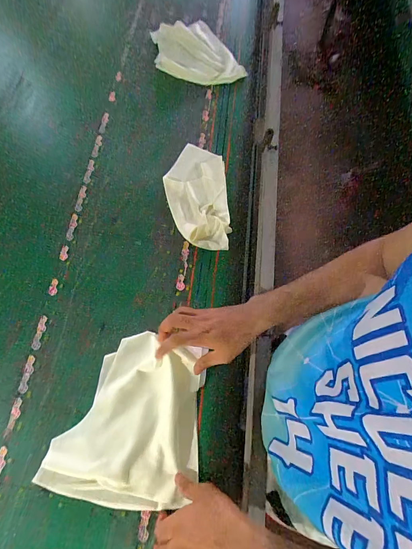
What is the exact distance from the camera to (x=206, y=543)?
1.222ft

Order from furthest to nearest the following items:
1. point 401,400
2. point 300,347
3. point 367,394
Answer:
point 300,347 → point 367,394 → point 401,400

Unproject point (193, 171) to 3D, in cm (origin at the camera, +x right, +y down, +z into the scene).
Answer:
(-3.1, -24.5, 70.4)

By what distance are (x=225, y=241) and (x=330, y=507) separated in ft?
1.502

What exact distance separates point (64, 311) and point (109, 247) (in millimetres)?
162

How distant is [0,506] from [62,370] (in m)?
0.215

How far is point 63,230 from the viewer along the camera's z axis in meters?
0.654

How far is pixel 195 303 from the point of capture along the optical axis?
1.977 ft

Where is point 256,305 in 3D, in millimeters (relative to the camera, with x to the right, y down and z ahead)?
(81, 50, 475)

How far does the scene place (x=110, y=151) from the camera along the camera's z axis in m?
0.741

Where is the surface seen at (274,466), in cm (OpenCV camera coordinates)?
(8.7, 24.4, 37.2)

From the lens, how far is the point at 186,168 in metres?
0.705

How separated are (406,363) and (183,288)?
0.427 m

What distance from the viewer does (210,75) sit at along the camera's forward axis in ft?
2.815

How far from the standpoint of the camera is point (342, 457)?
0.279m

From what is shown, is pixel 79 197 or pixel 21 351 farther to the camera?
pixel 79 197

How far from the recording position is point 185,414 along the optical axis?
510mm

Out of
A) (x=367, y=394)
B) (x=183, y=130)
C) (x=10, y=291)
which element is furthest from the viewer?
(x=183, y=130)

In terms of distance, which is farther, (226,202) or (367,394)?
(226,202)

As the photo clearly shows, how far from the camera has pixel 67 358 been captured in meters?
0.562

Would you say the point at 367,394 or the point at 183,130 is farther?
the point at 183,130

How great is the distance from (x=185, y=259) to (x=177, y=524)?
0.432m

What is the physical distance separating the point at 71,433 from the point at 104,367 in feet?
0.379
